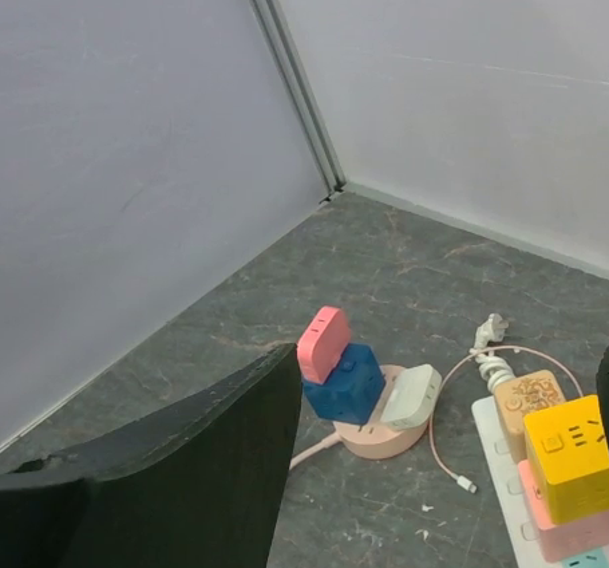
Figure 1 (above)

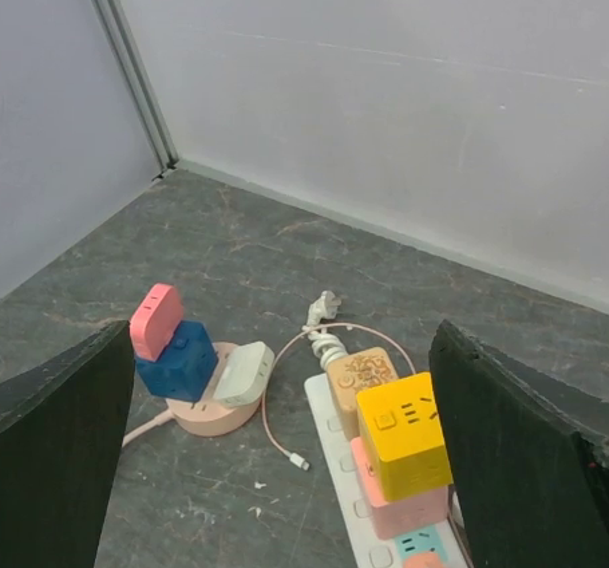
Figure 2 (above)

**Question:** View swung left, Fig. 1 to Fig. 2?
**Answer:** No.

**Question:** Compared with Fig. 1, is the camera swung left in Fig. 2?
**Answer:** No.

